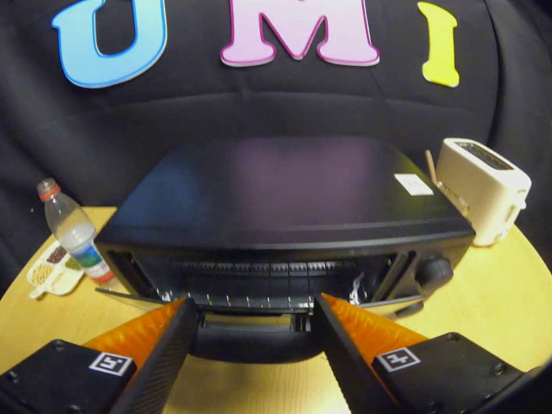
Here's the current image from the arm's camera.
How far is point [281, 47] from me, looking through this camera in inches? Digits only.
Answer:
17
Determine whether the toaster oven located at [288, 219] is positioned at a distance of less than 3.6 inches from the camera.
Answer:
No.
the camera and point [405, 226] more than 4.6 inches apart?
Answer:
Yes.
